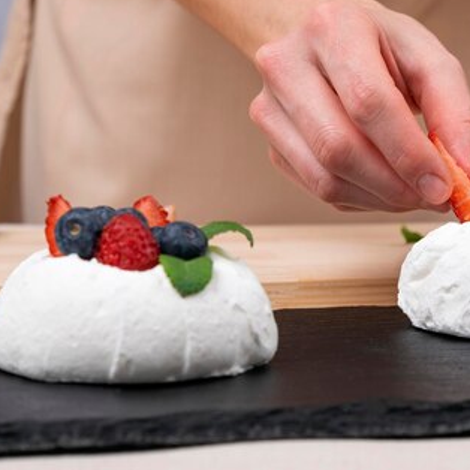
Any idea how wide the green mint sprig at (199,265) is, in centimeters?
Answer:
1.7 centimeters, roughly.
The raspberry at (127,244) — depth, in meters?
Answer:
That's 0.675 meters.
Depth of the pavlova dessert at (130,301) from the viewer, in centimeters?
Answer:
That's 66.9 centimeters.
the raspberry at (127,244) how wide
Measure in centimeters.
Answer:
Roughly 1.9 centimeters.
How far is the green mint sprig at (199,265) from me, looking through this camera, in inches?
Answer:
I'd say 26.8 inches.
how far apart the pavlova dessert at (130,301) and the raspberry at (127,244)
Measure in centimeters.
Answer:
approx 1.8 centimeters
